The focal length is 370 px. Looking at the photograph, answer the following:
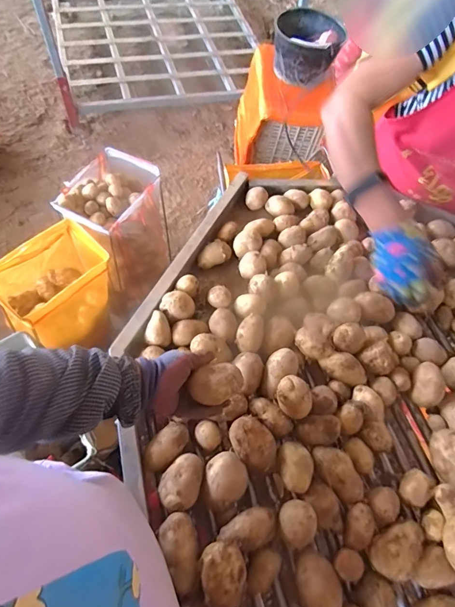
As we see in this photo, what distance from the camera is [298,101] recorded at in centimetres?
164.4

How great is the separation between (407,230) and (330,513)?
44.4cm

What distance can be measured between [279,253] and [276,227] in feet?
0.287

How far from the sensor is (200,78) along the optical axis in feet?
7.602

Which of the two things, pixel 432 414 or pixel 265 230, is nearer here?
pixel 432 414

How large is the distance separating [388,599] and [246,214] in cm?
75.5

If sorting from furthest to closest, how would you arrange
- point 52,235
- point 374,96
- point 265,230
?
point 52,235 → point 265,230 → point 374,96

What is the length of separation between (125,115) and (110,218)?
143.3 centimetres

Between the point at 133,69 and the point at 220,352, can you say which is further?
the point at 133,69

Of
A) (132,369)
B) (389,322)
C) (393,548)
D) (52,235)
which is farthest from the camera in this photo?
(52,235)

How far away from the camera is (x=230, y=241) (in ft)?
2.789

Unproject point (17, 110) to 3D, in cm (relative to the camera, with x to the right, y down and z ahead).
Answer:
(-122.1, -111.9, 210.5)

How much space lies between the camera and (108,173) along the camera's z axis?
1167mm

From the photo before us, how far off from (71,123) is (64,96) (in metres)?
0.163

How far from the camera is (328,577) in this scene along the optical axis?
0.502m

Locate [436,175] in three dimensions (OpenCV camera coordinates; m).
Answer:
(0.461, -0.283, 0.848)

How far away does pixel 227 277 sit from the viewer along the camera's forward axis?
2.664 ft

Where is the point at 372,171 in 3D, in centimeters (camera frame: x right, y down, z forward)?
(24.1, -22.1, 63.5)

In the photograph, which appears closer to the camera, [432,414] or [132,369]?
[132,369]

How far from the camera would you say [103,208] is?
1.090m

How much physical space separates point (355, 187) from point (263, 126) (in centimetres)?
110.7

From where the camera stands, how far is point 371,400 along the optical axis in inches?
25.59

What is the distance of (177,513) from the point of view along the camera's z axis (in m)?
0.511
